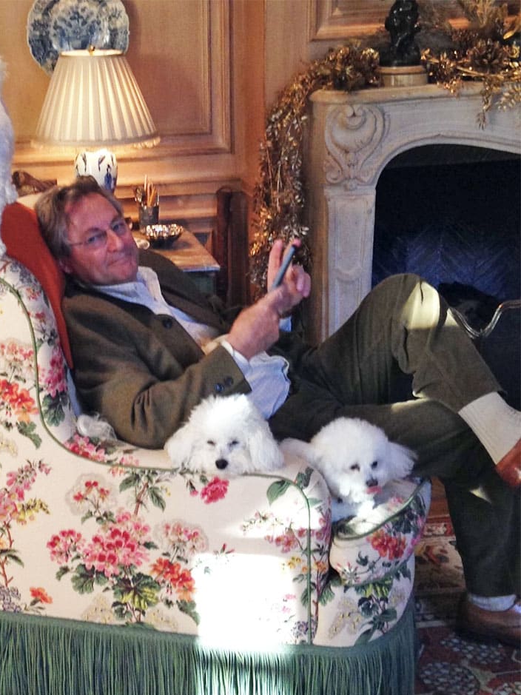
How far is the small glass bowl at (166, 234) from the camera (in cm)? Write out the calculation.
Edges: (145, 233), (183, 231)
Real size ≈ 11.6 cm
Size in the image = √((183 − 145)² + (233 − 231)²) = 38 px
Focal length ≈ 950 px
Distance = focal length × real size ÷ size in the image = 950 × 11.6 ÷ 38 = 290.0 cm
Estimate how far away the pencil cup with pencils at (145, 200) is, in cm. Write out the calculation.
Edges: (146, 177), (153, 225)
Real size ≈ 15.0 cm
Size in the image = √((153 − 146)² + (225 − 177)²) = 49 px
Distance = focal length × real size ÷ size in the image = 950 × 15.0 ÷ 49 = 290.8 cm
